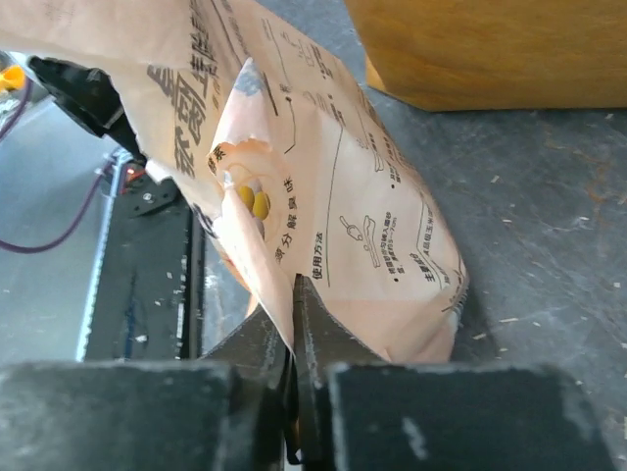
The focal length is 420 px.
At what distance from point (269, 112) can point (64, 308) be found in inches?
15.94

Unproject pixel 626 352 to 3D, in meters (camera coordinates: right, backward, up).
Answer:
(0.161, -0.222, -0.060)

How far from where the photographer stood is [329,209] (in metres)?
0.165

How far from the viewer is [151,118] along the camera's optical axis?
0.389 ft

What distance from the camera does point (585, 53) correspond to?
0.646ft

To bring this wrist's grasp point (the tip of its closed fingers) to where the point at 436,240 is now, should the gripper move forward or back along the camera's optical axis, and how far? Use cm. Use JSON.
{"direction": "forward", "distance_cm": 6.4}

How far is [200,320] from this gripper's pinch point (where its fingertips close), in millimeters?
233

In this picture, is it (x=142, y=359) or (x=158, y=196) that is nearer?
(x=142, y=359)

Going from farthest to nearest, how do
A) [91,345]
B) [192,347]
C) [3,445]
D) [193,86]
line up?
1. [91,345]
2. [192,347]
3. [193,86]
4. [3,445]

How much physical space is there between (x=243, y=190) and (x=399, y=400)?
10.0 centimetres

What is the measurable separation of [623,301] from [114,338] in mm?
388

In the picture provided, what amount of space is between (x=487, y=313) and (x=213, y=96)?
0.683 ft

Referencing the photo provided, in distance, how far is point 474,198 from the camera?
299 millimetres

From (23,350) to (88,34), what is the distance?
44.7 cm

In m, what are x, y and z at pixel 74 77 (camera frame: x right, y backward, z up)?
(-0.216, -0.370, 0.143)

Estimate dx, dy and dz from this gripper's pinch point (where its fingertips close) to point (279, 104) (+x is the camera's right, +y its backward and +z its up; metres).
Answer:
(-0.005, -0.011, 0.068)

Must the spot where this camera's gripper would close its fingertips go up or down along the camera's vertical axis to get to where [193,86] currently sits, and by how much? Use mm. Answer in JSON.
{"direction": "up", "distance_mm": 63}

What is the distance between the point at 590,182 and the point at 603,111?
5.6 cm

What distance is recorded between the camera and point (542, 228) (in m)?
0.270

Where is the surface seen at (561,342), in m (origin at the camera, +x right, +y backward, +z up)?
(0.137, -0.236, -0.059)

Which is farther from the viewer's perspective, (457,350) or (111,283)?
(111,283)

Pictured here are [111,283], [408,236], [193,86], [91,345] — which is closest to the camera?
[193,86]

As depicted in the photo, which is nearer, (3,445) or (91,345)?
(3,445)

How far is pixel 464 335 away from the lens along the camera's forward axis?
25.9 centimetres

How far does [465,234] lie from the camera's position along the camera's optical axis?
0.950ft

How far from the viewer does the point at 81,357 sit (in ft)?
1.282

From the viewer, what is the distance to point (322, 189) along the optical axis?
165 mm
